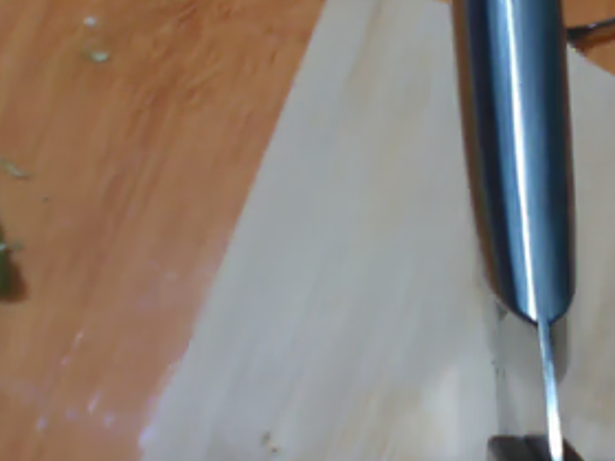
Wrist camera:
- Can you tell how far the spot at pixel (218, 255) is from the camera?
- 12.7 inches.
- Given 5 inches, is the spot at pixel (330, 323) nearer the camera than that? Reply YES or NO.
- NO.
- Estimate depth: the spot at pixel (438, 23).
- 12.6 inches.
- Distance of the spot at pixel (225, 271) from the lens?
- 12.0 inches.
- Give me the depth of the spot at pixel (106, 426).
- 12.3 inches.
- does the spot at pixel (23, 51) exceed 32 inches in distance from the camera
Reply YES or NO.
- NO.
